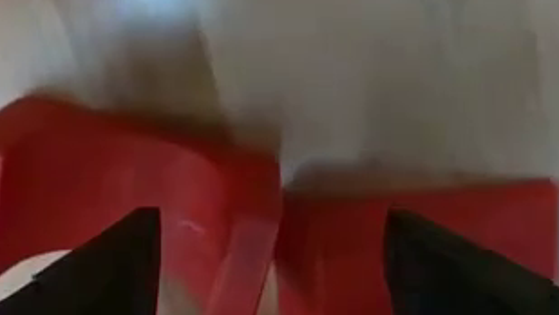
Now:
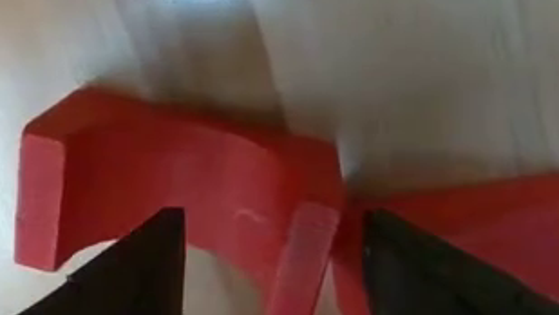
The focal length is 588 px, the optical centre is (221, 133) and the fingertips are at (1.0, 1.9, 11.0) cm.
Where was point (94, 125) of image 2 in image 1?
[34, 135]
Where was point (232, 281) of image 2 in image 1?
[173, 290]
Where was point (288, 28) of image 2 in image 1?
[229, 39]
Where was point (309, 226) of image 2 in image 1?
[250, 237]
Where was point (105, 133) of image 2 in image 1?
[45, 142]
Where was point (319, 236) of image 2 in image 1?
[259, 246]
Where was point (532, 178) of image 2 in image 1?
[468, 189]
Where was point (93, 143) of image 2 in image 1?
[32, 154]
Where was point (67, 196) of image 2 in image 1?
[4, 208]
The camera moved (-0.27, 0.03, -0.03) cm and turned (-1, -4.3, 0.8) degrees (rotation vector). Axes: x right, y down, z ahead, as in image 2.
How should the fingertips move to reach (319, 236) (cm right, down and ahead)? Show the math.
Same point in image 1: (259, 246)
Lens distortion: small
Without the rotation = (259, 246) rotated by (1, 4.3, -0.8) degrees = (305, 235)
Parallax in x = 305 - 319 = -14 px
Pixels from centre = 305 - 221 = 84 px
Depth = (focal length · move right - pixels from centre · move ahead) / parallax = (588 · (-0.27) - 84 · (-0.03)) / (-14) = (-158.76 - (-2.52)) / (-14) = -156.24 / (-14) = 11.2 cm
Right of the camera = (x - centre x) · depth / focal length = (319 - 221) · 11.2 / 588 = 1.9 cm
Down from the camera = (y - centre y) · depth / focal length = (236 - 133) · 11.2 / 588 = 2.0 cm
Offset = (right, down, depth) - fingertips = (1.9, 2.0, 11.2) - (1.0, 1.9, 11.0) = (0.9, 0.1, 0.2) cm
Between the fingers? yes
